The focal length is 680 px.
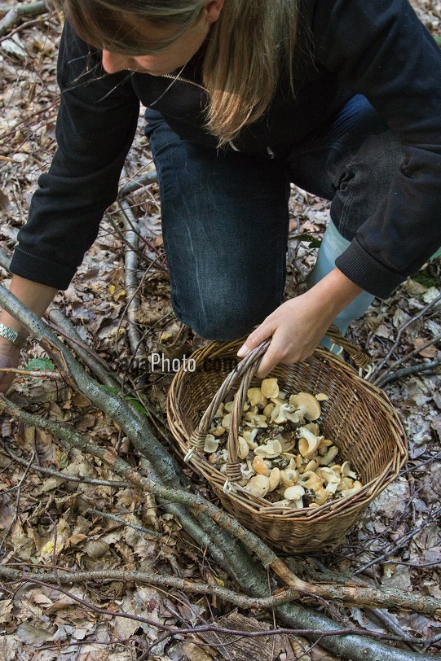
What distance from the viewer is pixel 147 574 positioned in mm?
2047

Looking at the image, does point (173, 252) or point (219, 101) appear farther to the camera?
point (173, 252)

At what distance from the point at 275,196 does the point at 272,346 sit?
30.0 inches

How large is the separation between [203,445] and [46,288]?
0.78 metres

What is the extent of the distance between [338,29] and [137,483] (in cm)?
142

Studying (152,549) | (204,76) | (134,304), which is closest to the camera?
(204,76)

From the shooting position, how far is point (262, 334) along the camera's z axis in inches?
82.2

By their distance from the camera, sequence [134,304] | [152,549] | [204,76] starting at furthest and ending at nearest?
[134,304] > [152,549] > [204,76]

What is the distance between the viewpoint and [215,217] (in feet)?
8.23

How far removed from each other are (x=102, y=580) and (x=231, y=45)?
5.26 feet

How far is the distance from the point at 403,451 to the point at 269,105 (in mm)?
1130

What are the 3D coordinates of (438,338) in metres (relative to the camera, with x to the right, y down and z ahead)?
(0.92, 0.04, 2.95)

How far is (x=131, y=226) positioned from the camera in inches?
121

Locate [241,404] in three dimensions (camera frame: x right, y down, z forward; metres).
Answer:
(0.06, 0.23, 2.04)

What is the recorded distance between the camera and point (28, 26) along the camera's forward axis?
4.08 metres

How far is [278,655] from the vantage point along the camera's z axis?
204cm

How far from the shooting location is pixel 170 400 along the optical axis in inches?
87.3

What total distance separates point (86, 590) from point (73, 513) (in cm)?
29

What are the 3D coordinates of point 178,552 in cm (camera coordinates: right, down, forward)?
(-14, 75, 224)

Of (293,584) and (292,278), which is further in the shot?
(292,278)

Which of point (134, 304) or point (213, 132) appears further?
point (134, 304)

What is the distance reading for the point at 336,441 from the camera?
2.59 meters

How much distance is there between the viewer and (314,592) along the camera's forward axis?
6.49 feet
